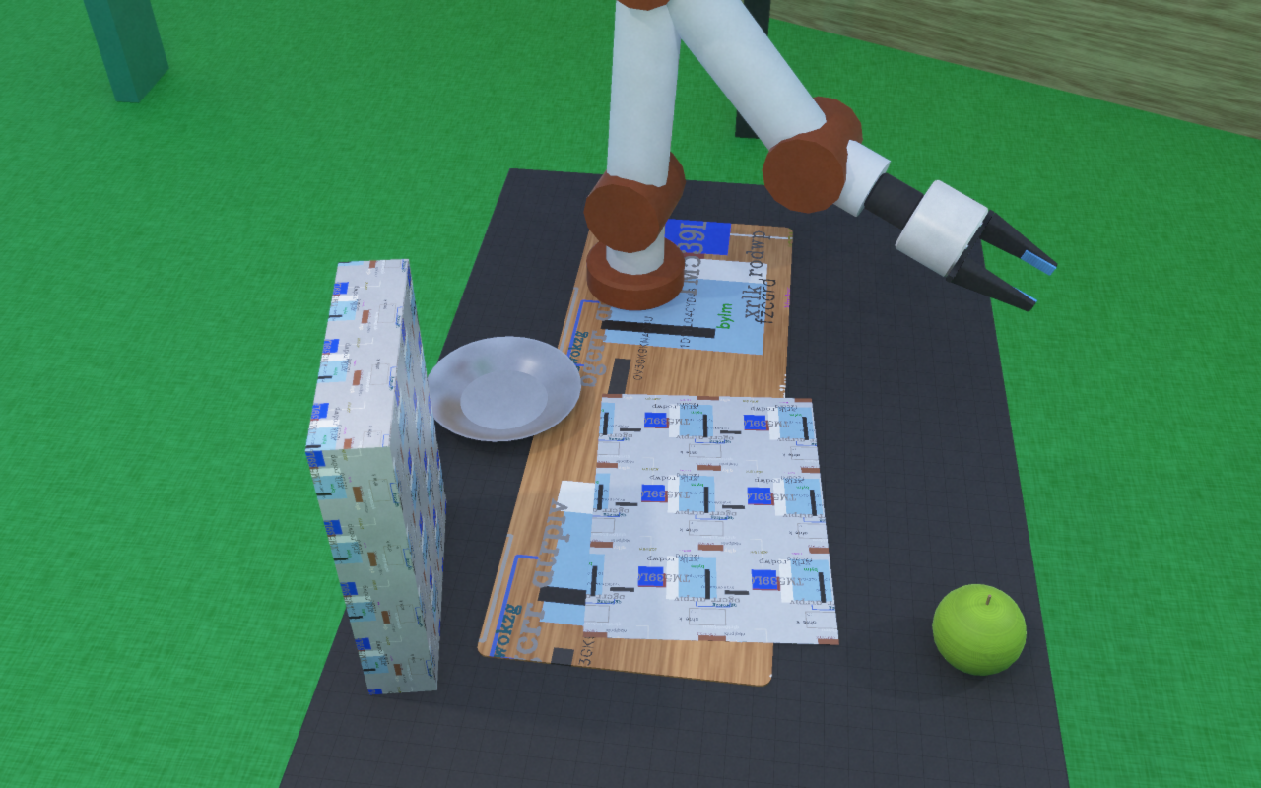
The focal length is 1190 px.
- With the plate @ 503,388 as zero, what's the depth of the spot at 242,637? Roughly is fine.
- By about 92 cm.
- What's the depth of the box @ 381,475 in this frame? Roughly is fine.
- Estimated at 77 cm.
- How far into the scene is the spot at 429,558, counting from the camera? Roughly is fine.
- Looks like 93 cm.
